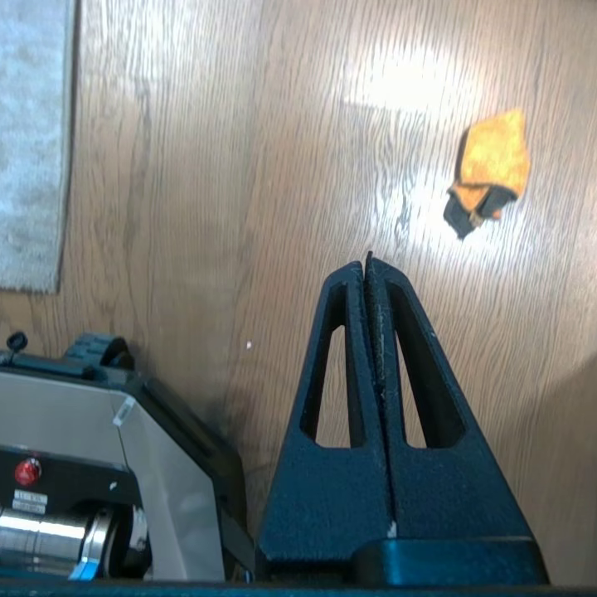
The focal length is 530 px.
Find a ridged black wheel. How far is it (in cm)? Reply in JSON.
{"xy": [100, 349], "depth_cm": 74.6}
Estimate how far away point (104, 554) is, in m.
0.685
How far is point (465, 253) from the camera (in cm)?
81.2
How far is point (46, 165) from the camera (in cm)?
79.9
